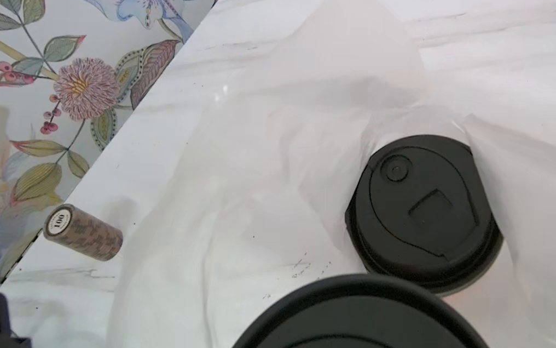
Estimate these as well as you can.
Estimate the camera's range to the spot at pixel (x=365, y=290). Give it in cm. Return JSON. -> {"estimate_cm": 9.4}
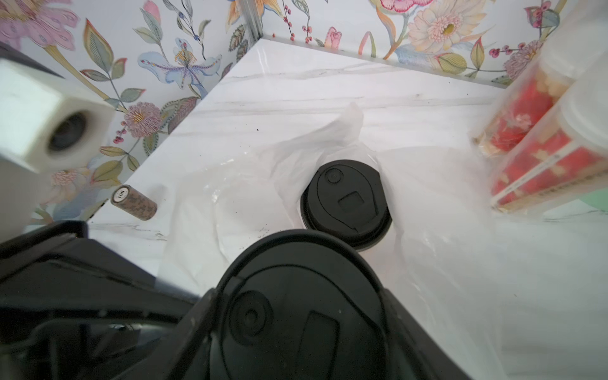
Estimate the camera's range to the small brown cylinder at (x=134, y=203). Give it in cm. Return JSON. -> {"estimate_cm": 39.2}
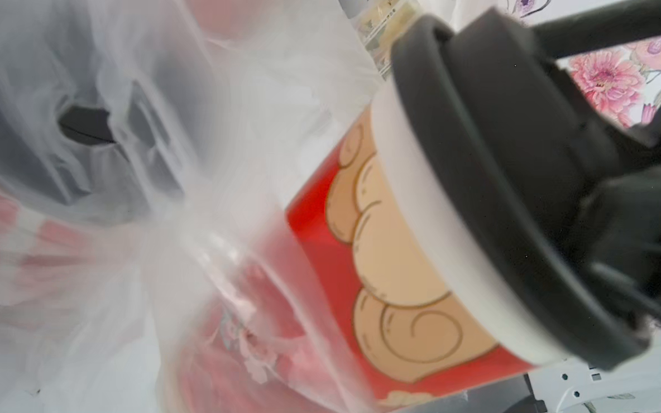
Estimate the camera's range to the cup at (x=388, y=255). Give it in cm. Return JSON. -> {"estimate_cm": 7.7}
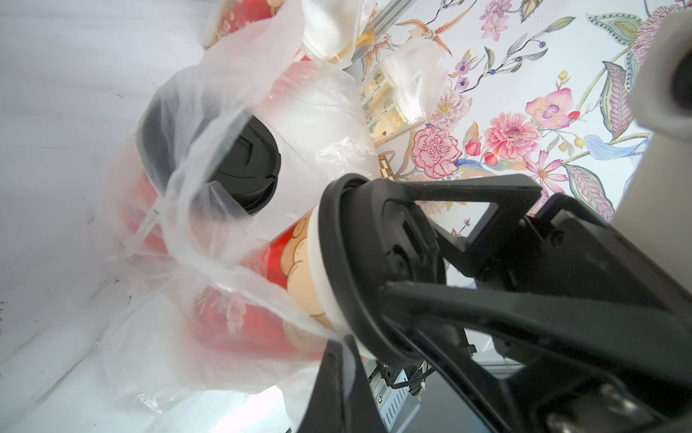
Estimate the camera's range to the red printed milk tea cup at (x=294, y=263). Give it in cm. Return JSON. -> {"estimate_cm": 10.5}
